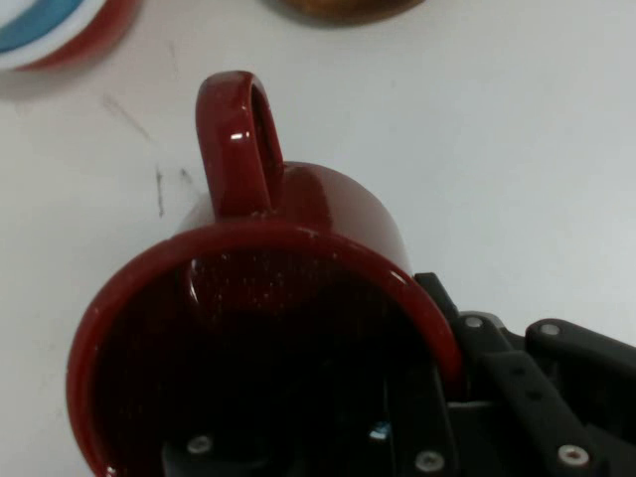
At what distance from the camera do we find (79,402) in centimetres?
13.9

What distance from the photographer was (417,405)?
0.110 metres

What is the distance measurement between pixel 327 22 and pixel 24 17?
0.153m

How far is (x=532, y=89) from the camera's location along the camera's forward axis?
0.313 meters

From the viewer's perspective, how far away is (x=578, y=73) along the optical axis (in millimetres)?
310

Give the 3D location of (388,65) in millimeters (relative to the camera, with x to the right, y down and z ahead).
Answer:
(37, -93, 326)

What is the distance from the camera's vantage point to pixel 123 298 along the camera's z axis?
0.132 m

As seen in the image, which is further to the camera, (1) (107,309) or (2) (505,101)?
(2) (505,101)

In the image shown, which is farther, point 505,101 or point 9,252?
point 9,252

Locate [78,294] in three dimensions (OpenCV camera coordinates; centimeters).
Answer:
(-13.7, 3.2, 34.4)

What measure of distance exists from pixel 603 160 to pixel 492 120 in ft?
0.191

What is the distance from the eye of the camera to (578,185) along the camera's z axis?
30.8 cm

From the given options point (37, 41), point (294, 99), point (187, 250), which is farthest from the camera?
point (294, 99)

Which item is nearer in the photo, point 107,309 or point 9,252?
point 107,309

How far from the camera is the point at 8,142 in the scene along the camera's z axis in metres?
0.355

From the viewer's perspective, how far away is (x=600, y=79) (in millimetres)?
308

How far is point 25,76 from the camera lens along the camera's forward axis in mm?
356

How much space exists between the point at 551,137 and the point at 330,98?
0.117 meters

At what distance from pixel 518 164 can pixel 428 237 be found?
0.193 feet

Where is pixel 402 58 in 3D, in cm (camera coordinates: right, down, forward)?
(4.5, -9.7, 32.5)

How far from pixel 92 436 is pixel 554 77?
10.83 inches

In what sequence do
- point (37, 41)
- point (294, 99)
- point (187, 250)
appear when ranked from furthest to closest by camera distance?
point (294, 99) → point (37, 41) → point (187, 250)

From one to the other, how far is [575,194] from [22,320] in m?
0.312
